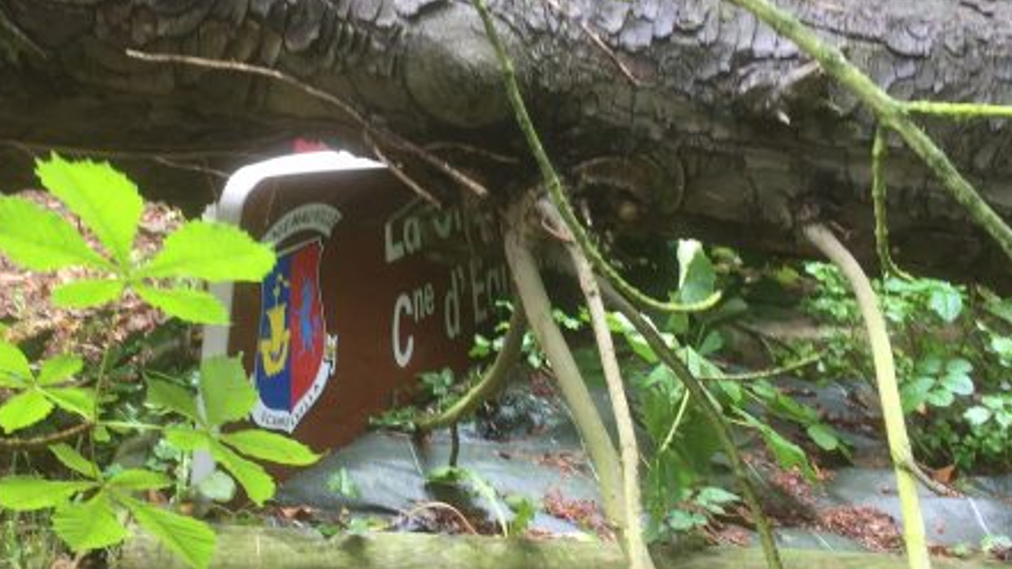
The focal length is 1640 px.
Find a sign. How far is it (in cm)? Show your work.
Pixel: (352, 292)
Edge pixels: (267, 427), (414, 193)
Size in pixels = √((414 − 267)² + (427 − 193)²) = 276 px
True size ≈ 29.0 cm
Depth = focal length × true size / size in pixels = 1640 × 29.0 / 276 = 172.3 cm
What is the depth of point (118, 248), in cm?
75.0
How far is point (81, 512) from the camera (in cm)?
88.1
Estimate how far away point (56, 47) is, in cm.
133.1
